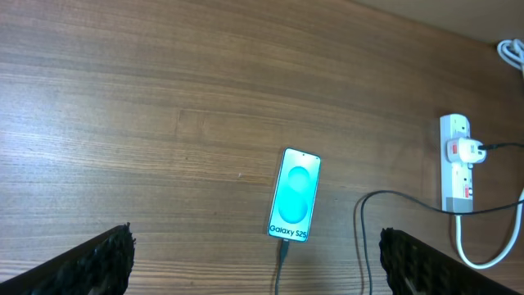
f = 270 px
How far forward must the end effector still travel before its fingertips draw level with the phone at (299, 174) (centimeters)?
31.1 cm
Where's the phone at (299, 174) relative to the claw, left or right?
right
